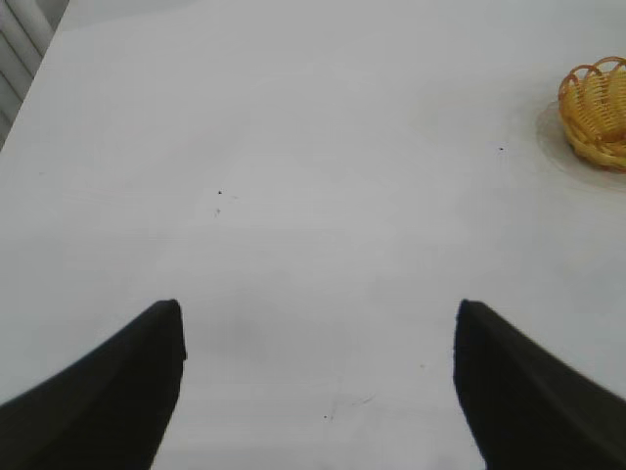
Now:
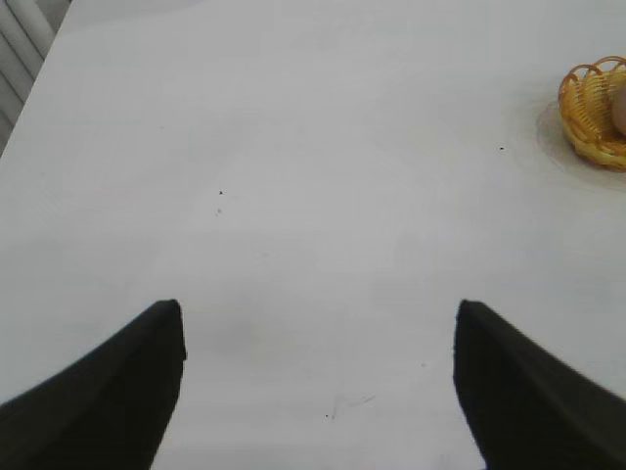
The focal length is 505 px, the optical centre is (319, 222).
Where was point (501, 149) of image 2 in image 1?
[500, 149]
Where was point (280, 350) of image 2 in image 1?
[279, 350]
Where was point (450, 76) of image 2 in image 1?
[450, 77]
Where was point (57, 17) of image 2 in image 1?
[56, 16]
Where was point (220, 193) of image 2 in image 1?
[219, 193]
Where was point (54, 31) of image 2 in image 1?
[52, 30]
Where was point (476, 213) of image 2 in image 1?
[476, 214]
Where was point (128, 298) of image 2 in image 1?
[127, 297]
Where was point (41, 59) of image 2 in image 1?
[40, 57]
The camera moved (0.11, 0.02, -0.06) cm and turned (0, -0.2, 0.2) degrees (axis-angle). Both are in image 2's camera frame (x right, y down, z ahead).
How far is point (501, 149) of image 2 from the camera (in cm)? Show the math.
Same point in image 1: (500, 149)
Lens distortion: small
Corrected for the turn = (500, 149) rotated by (0, 0.2, -0.2) degrees = (502, 148)
Disparity in x = 502 - 501 = 1 px, too small to triangulate
Depth ≈ 46.6 cm
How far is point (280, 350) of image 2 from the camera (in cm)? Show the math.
Same point in image 1: (279, 350)
Lens distortion: small
Corrected for the turn = (279, 350) rotated by (0, 0.2, -0.2) degrees = (281, 350)
Disparity in x = 281 - 280 = 1 px, too small to triangulate
Depth ≈ 35.8 cm
